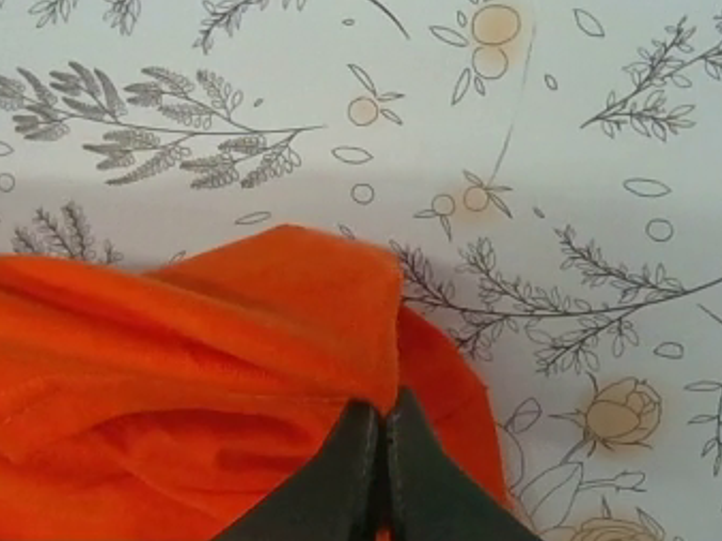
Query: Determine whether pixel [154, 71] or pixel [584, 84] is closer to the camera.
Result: pixel [584, 84]
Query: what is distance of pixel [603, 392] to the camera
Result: 0.212 meters
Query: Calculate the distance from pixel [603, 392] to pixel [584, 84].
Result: 0.080 meters
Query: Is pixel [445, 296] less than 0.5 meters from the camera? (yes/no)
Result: yes
